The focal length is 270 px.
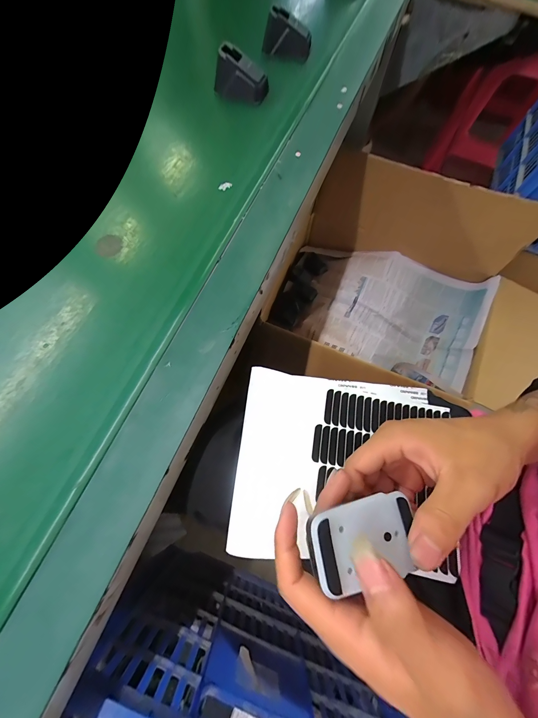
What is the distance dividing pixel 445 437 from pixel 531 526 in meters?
0.167

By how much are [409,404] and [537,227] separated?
58.4 cm

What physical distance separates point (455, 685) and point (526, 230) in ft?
2.579

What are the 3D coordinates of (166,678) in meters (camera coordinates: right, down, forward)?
(-0.115, 0.360, 0.306)

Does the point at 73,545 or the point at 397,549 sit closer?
the point at 397,549

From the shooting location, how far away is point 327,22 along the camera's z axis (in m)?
0.555

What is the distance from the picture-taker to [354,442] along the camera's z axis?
289 mm

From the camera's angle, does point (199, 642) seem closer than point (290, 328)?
Yes

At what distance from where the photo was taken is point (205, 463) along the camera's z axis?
0.272 meters

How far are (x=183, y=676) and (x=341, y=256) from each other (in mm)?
873

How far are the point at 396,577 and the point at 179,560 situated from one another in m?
0.519

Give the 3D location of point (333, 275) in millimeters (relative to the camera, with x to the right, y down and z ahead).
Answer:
(181, -235, 763)

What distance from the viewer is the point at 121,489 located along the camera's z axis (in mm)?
218

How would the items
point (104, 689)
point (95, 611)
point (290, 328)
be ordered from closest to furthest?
point (95, 611) → point (104, 689) → point (290, 328)

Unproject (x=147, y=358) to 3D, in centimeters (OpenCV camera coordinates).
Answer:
(-11.3, -0.1, 25.2)

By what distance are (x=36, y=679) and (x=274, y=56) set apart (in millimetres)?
717

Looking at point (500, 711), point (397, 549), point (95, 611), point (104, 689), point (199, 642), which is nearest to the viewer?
point (500, 711)

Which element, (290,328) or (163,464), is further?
(290,328)

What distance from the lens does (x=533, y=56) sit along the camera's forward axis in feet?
2.875

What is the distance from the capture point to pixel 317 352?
0.612 meters

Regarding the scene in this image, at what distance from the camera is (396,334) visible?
0.726 m

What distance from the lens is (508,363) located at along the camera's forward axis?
2.689 ft

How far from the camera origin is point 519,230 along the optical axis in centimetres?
59.0
